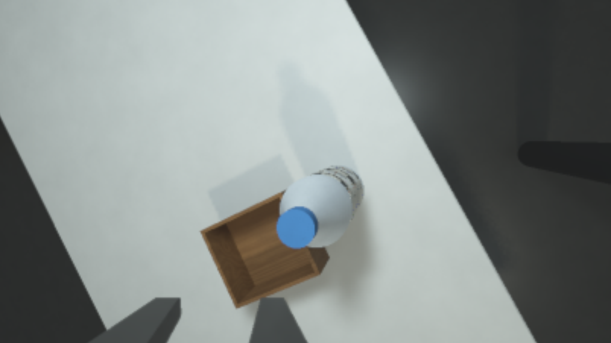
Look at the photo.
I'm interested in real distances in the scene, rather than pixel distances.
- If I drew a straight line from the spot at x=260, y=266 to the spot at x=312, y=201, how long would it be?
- 0.245 metres
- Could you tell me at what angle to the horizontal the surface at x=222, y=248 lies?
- 90 degrees
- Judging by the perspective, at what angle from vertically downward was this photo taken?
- 15 degrees
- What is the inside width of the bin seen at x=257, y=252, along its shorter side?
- 0.098 metres
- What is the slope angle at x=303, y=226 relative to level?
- 1 degree
